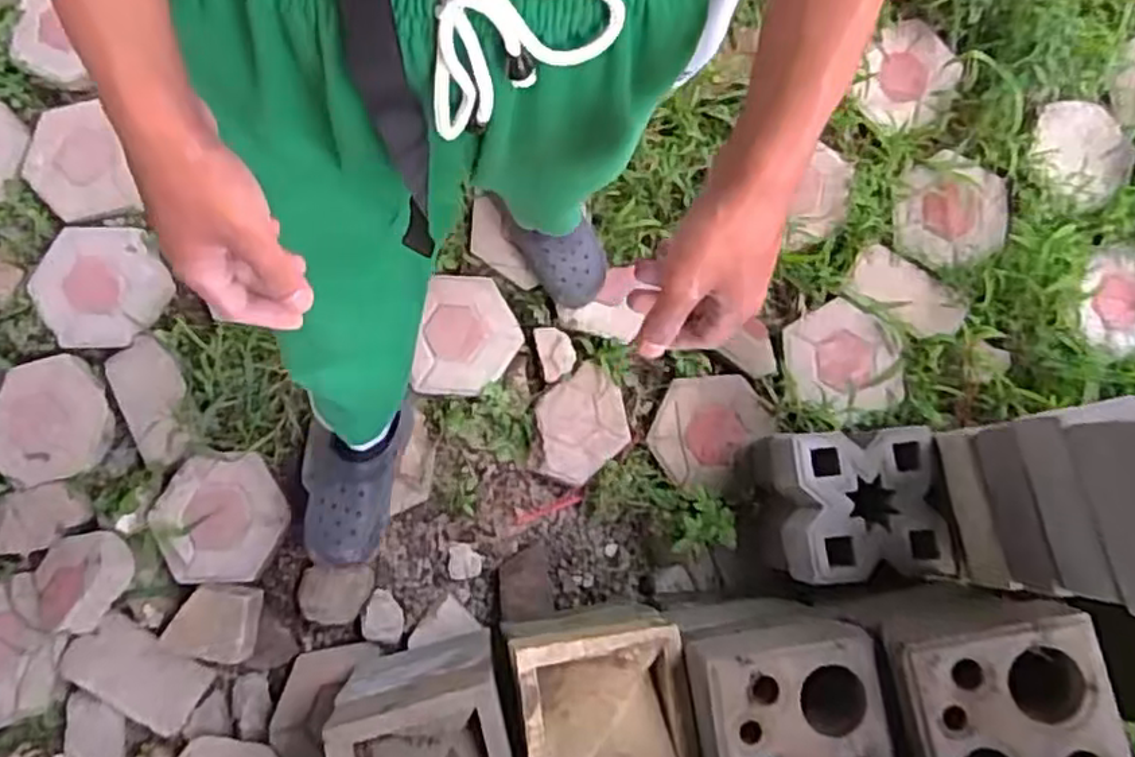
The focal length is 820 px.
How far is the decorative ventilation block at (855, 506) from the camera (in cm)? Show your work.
Edges: (763, 530), (950, 530)
Physical span: about 26.2 cm
Span in the image = 950 - 763 = 187 px
Distance = focal length * physical span / span in the image = 820 * 26.2 / 187 = 114.9 cm
